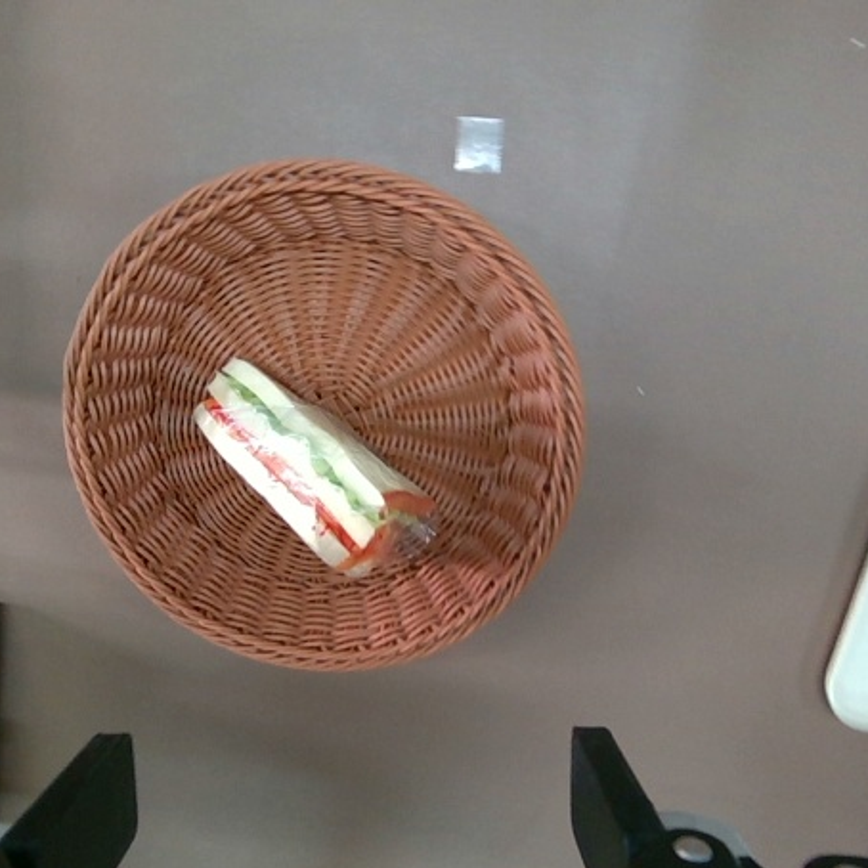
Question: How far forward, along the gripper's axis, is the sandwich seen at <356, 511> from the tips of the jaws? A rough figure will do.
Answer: Around 20 centimeters forward.

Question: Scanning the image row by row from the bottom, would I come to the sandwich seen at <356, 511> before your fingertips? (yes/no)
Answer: No.

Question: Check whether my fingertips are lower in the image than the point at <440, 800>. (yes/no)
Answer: No.

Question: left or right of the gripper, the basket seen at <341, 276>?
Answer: Left, that's it.

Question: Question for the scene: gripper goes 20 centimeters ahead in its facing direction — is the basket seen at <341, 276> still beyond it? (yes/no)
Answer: Yes.

